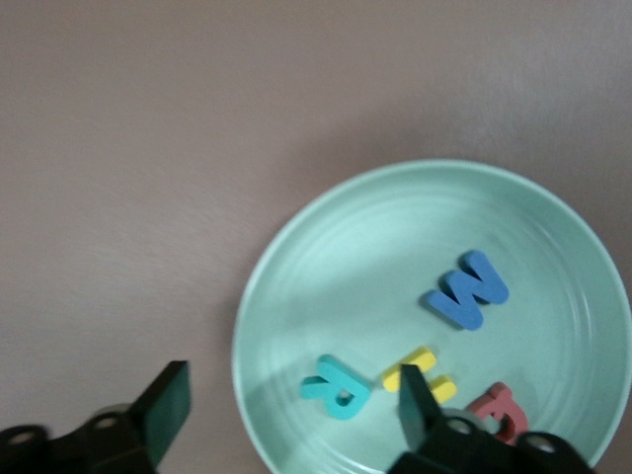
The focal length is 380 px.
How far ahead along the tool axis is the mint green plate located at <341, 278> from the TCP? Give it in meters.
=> 0.05 meters along the approach axis.
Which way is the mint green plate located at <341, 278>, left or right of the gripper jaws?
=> The mint green plate located at <341, 278>? right.
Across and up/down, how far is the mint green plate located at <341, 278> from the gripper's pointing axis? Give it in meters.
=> It's 0.02 meters to the right and 0.04 meters up.
